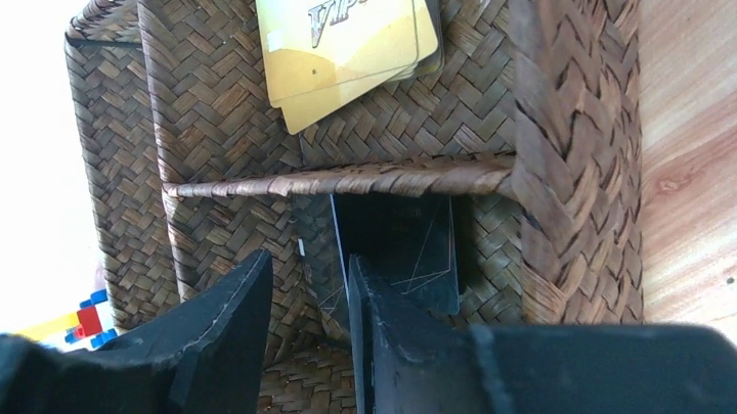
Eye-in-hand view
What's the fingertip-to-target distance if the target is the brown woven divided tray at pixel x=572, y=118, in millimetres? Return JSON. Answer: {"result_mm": 92}
